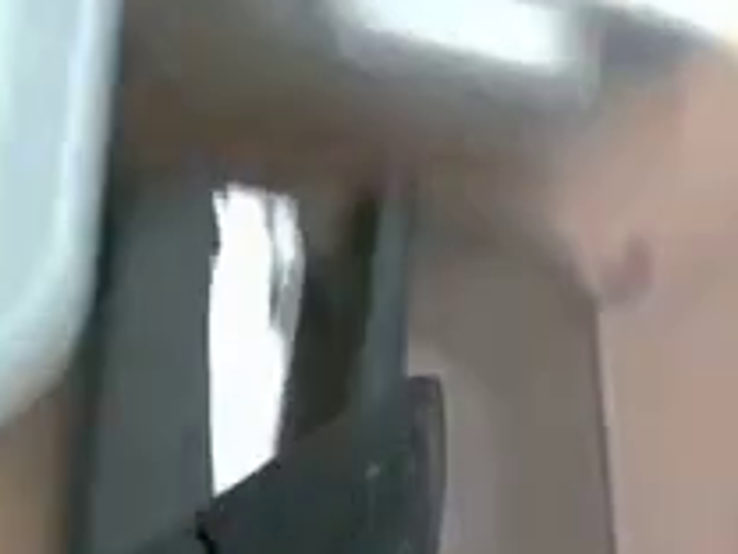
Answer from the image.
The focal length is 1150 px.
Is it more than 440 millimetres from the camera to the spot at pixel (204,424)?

no

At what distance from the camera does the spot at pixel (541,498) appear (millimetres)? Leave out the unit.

255

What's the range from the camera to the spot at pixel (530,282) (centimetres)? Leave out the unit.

27.3

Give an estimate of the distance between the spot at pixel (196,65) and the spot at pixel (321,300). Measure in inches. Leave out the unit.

2.0

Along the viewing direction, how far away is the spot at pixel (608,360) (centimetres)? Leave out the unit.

27.4

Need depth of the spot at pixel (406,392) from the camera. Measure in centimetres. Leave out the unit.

10.1

